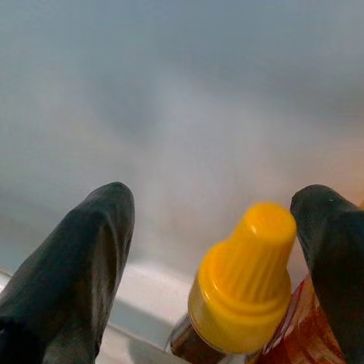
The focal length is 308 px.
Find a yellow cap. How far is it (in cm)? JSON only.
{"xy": [243, 273], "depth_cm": 7.6}
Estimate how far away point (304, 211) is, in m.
0.087
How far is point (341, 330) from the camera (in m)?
0.070
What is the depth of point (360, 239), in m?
0.066
